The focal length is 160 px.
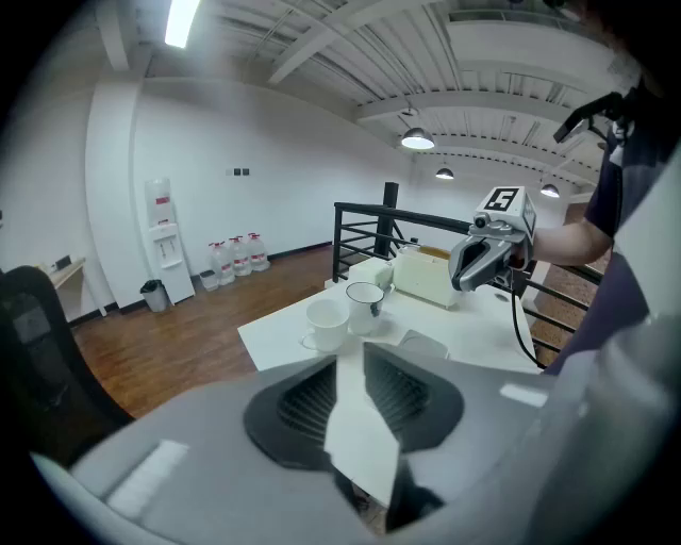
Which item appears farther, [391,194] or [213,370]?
[391,194]

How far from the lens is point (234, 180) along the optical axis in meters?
1.680

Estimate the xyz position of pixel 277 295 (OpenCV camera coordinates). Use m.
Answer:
(-0.751, 0.276, 1.697)

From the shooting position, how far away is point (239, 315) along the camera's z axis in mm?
1348

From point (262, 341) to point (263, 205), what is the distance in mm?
2309

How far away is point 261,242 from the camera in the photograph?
211.6 cm

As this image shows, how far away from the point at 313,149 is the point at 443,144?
3010 millimetres

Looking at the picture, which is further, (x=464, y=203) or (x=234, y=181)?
(x=464, y=203)

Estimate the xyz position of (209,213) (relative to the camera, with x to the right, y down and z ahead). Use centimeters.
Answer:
(-170.7, -72.1, 160.7)

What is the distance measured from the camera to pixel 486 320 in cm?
37.1

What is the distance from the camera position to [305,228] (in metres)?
2.727

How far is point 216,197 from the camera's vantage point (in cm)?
160.3

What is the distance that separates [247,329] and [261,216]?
2246 mm

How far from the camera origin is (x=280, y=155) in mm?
1947

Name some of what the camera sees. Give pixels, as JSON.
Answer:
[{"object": "plain white cup", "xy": [326, 324]}]

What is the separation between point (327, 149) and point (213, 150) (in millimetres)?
1761

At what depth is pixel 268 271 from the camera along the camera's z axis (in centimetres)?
214.4

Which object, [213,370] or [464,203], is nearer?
[213,370]
